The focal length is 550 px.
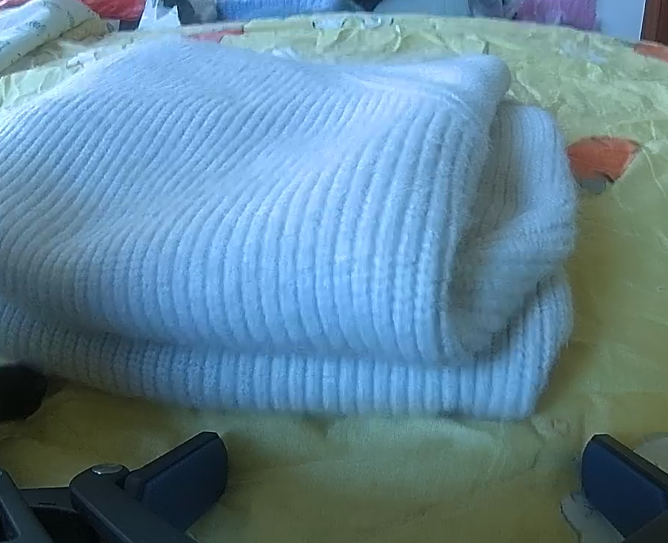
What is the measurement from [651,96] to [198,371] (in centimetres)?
42.2

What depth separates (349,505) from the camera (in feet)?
0.416

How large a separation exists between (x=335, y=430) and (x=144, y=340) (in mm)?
58

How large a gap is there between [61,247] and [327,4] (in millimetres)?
855

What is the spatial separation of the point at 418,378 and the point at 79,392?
0.110 metres

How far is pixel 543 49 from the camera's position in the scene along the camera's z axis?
522mm

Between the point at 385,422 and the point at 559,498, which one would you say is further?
the point at 385,422

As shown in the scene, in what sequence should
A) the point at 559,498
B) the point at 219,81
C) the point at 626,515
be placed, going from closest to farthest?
the point at 626,515 → the point at 559,498 → the point at 219,81

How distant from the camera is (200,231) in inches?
5.31

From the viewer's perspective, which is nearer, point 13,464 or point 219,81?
point 13,464

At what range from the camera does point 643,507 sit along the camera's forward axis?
8.5 cm

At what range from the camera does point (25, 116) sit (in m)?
0.191

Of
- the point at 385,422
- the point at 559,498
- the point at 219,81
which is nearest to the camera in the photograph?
the point at 559,498

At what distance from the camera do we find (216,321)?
0.427 feet

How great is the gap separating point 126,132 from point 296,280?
0.105 meters

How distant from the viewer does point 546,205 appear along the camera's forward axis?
0.155m

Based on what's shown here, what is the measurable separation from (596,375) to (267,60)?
190 millimetres

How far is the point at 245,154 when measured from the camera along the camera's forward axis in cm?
17.4

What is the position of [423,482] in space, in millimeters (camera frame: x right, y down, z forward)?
(22, 53, 130)

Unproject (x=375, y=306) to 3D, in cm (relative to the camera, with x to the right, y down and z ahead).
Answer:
(0.9, 0.7, 11.5)

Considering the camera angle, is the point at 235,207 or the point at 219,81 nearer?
the point at 235,207

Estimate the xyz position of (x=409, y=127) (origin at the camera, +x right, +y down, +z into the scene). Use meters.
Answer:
(0.020, -0.040, 0.148)

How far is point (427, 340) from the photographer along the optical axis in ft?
0.374
